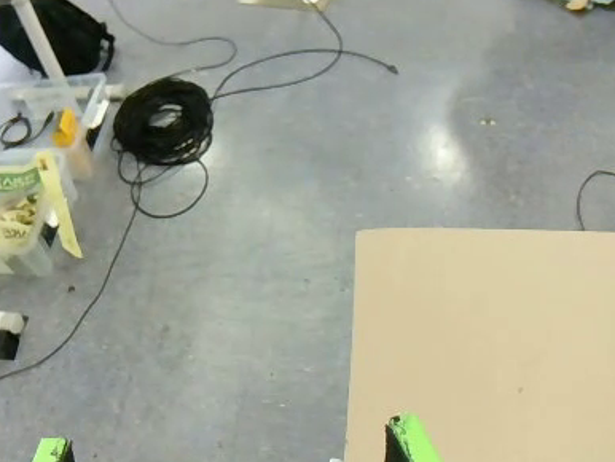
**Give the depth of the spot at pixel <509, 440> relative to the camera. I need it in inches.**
15.3 inches

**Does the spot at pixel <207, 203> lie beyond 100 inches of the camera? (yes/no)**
No

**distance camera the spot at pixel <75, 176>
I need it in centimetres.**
175.8 centimetres

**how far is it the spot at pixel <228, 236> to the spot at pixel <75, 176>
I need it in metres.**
0.579 metres

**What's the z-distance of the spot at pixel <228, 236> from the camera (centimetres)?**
160.6 centimetres

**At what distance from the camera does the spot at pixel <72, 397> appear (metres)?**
1.368 metres

